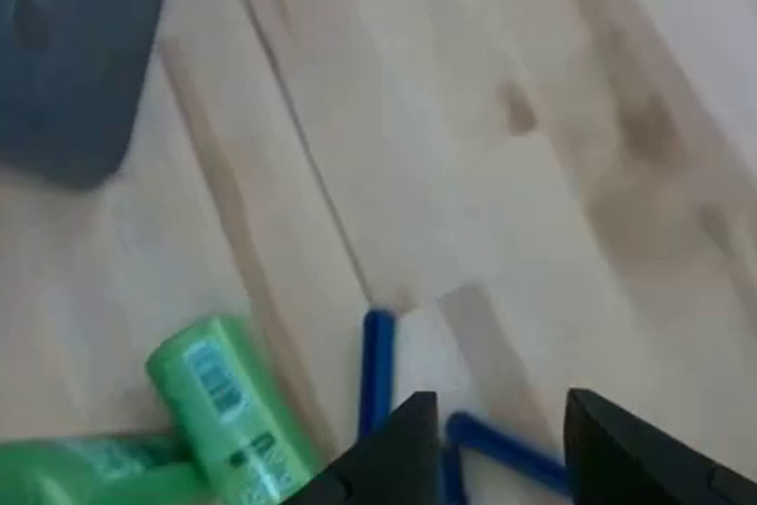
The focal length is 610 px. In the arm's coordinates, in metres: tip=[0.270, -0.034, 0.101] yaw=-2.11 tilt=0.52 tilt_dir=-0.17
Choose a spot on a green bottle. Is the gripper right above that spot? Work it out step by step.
Green bottle: pixel (51, 492)
Going straight down, the gripper lands at: (548, 409)
Gap right in the image ≈ -0.126 m
Gap up in the image ≈ -0.021 m
Image right, in the arm's axes = (cos(yaw), sin(yaw)) = (cos(-2.11), sin(-2.11)) = (-0.513, -0.858)
Image up, in the arm's axes = (-sin(yaw), cos(yaw)) = (0.858, -0.513)
Move = gap right × image right + gap up × image up = -0.126 × (-0.513, -0.858) + (-0.021) × (0.858, -0.513) = (0.047, 0.119) m
New position = tip + move = (0.270, -0.034) + (0.047, 0.119) = (0.317, 0.085) m
Distance to move = √(0.047² + 0.119²) = 0.128 m
Lined up (within 0.02 m)? 0.128 ≥ 0.02, so no
